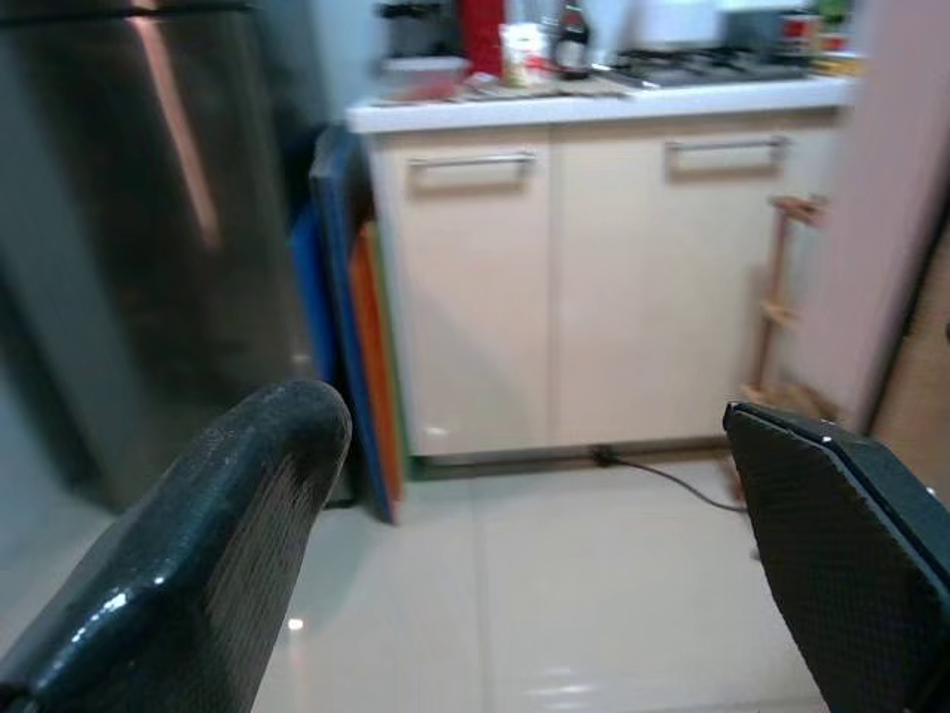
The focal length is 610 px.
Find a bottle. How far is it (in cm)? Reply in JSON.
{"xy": [572, 37], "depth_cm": 122.4}
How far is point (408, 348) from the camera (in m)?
1.097
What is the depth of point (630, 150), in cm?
94.1
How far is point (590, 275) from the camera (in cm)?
103.8
